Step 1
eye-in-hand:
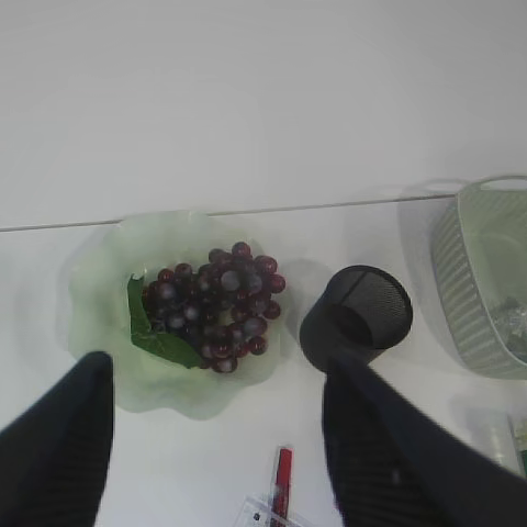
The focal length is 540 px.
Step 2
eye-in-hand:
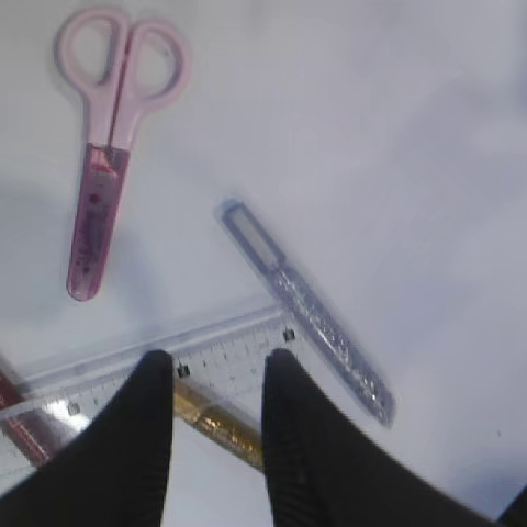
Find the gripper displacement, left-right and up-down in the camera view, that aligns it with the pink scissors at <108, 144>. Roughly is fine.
You'd go 0.05 metres left and 0.03 metres up.

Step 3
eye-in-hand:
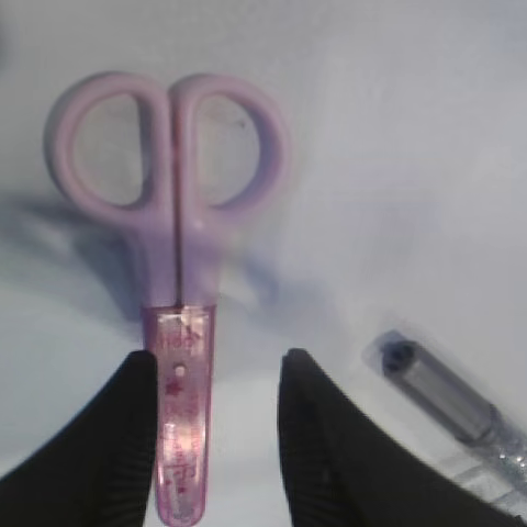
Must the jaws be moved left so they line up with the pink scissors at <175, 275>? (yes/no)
yes

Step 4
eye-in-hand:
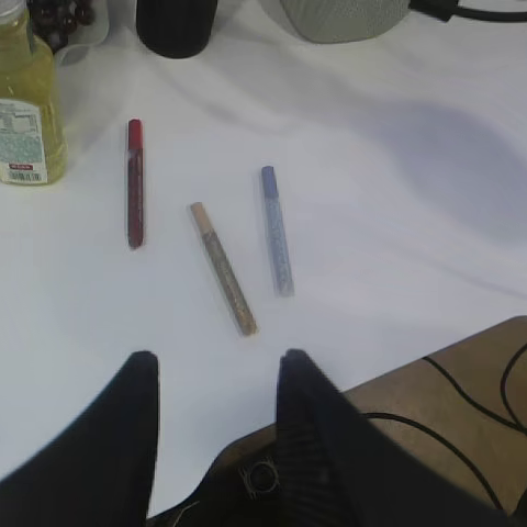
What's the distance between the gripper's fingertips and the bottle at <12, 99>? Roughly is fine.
I estimate 0.31 metres.

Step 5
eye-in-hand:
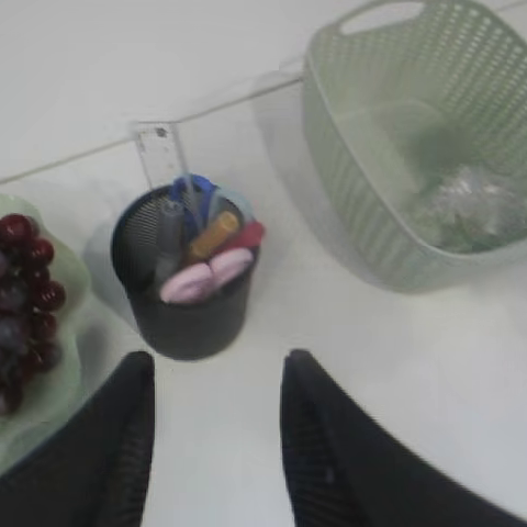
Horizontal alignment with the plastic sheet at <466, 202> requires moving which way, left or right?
Right, that's it.

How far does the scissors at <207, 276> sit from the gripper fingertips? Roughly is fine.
I estimate 0.15 metres.

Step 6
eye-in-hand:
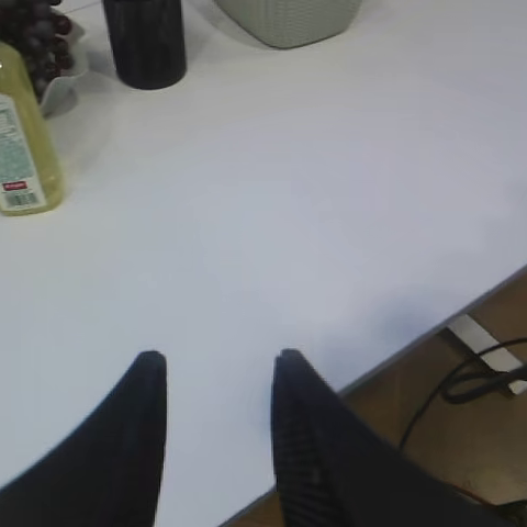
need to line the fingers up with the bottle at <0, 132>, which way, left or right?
Left!

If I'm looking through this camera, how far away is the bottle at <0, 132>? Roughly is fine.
It's roughly 0.40 metres from the lens.

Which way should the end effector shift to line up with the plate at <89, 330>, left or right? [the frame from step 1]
From what I can see, left.

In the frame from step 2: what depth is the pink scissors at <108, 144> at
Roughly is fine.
The pink scissors at <108, 144> sits about 0.23 metres away.

